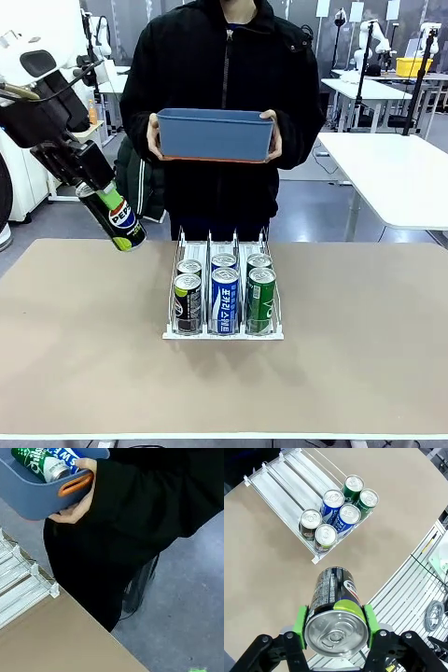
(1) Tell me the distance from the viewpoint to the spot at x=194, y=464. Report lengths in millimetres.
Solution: 679
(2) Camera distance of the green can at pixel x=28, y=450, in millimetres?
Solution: 683
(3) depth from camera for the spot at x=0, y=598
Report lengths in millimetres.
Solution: 822
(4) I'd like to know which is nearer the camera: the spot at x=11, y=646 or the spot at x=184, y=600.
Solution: spot at x=11, y=646
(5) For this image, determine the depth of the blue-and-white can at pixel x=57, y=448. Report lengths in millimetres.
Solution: 682
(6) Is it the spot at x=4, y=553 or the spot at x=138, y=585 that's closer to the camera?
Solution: spot at x=4, y=553
